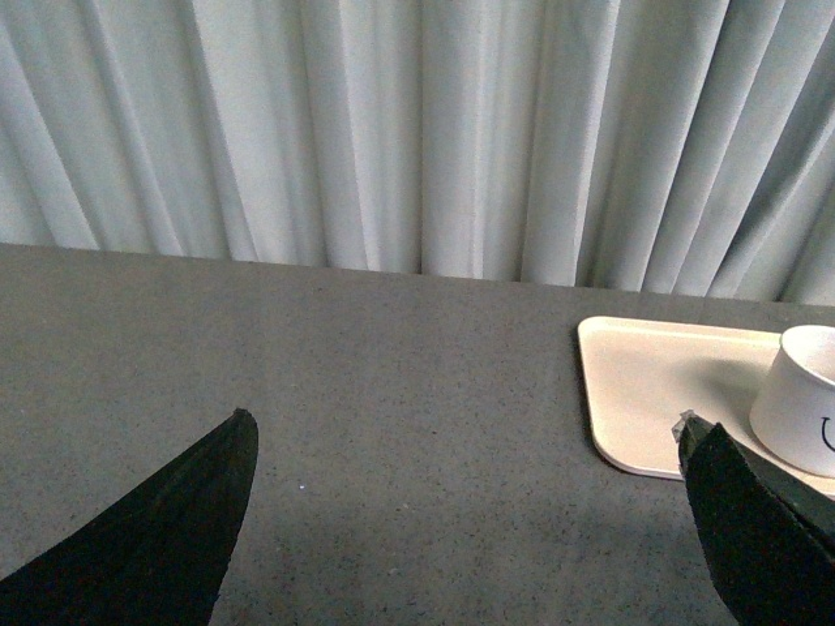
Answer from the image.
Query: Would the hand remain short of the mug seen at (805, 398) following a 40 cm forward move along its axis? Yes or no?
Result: no
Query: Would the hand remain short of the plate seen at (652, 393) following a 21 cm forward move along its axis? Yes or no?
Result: yes
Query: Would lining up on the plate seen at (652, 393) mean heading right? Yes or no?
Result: yes
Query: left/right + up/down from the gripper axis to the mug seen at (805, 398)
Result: right by 28.1 cm and down by 17.2 cm
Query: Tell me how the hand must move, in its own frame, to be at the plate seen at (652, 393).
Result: right by 21.7 cm, down by 23.7 cm and forward by 31.5 cm
